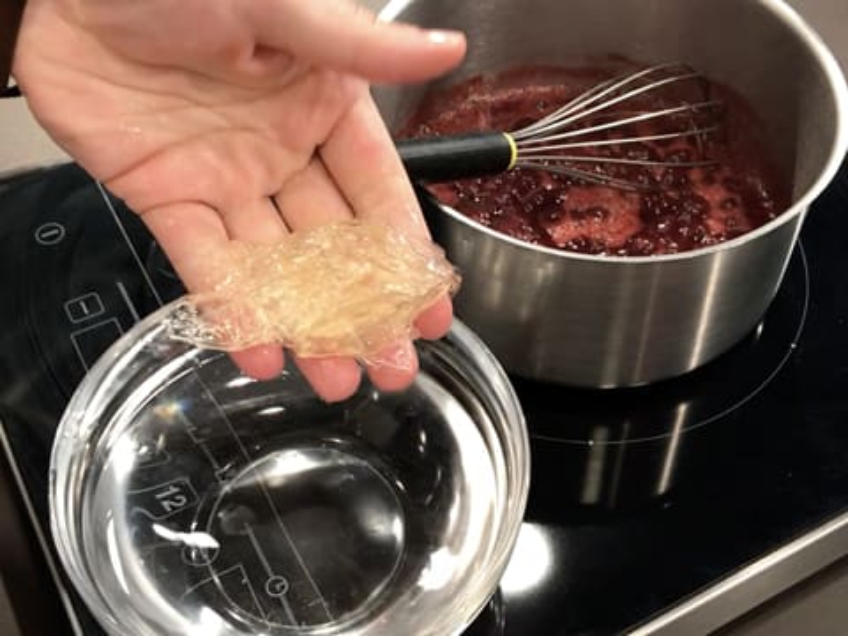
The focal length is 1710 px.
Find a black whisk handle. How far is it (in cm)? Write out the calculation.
Pixel: (458, 156)
Opposite edges: (401, 159), (516, 152)
Apparent span = √((516 − 401)² + (159 − 152)²) = 115 px
Physical span ≈ 4.8 cm
Distance from the camera = focal length × physical span / apparent span = 1710 × 4.8 / 115 = 71.4 cm
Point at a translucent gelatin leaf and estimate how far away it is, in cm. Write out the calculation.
Pixel: (317, 292)
Opposite edges: (172, 317), (454, 271)
Apparent span = √((454 − 172)² + (317 − 271)²) = 286 px
Physical span ≈ 11.8 cm
Distance from the camera = focal length × physical span / apparent span = 1710 × 11.8 / 286 = 70.6 cm
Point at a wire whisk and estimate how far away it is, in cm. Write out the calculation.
Pixel: (589, 133)
Opposite edges: (405, 165), (719, 108)
Apparent span = √((719 − 405)² + (165 − 108)²) = 319 px
Physical span ≈ 15.3 cm
Distance from the camera = focal length × physical span / apparent span = 1710 × 15.3 / 319 = 82.0 cm
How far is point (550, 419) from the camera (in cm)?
73.7
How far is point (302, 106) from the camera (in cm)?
71.9
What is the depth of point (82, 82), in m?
0.716
